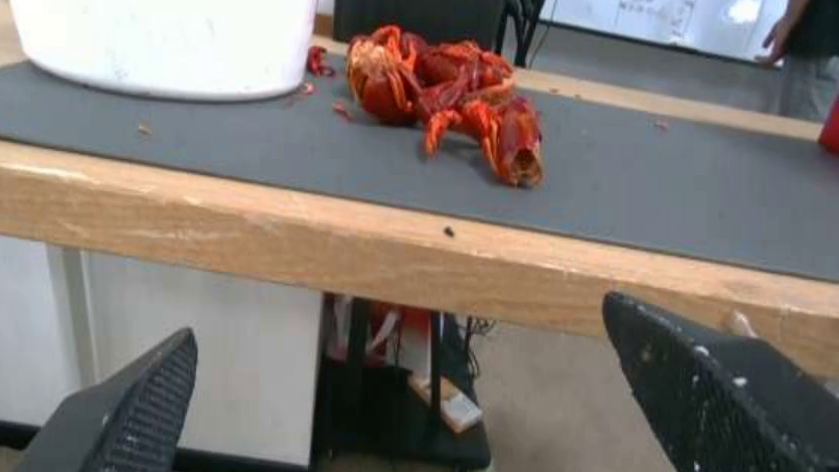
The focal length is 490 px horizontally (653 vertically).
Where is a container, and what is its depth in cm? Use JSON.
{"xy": [153, 6], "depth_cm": 26.0}
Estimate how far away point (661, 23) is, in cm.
260.9
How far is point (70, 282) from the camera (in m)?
0.869
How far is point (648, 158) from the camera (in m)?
0.356
